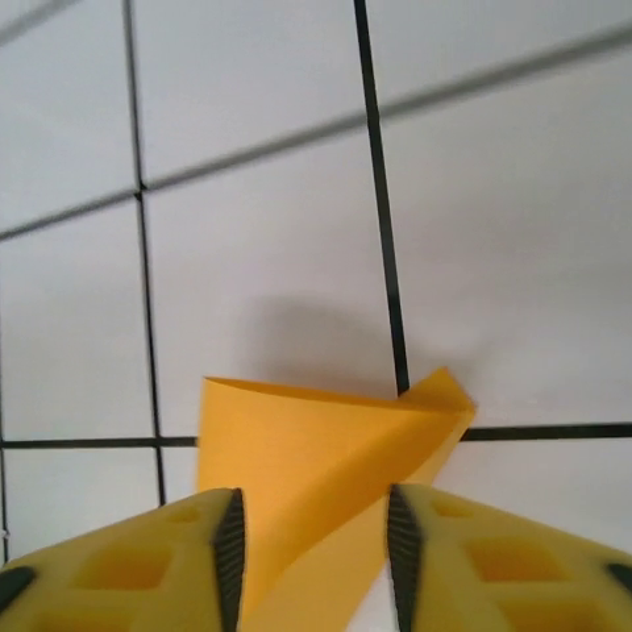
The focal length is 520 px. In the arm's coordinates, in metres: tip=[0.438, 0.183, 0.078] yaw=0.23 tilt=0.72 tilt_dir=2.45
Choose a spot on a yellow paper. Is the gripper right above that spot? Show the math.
Yellow paper: at (315, 457)
Spot straight below the gripper: (411, 461)
Offset right in the image ≈ -0.025 m
Offset up in the image ≈ 0.001 m
Image right, in the arm's axes = (cos(yaw), sin(yaw)) = (cos(0.23), sin(0.23)) = (0.974, 0.228)
Image up, in the arm's axes = (-sin(yaw), cos(yaw)) = (-0.228, 0.974)
Move = offset right × image right + offset up × image up = -0.025 × (0.974, 0.228) + 0.001 × (-0.228, 0.974) = (-0.025, -0.005) m
Target = tip + move = (0.438, 0.183) + (-0.025, -0.005) = (0.413, 0.178) m
Length of the move = √((-0.025)² + (-0.005)²) = 0.025 m
Lined up (within 0.02 m)? 0.025 ≥ 0.02, so no
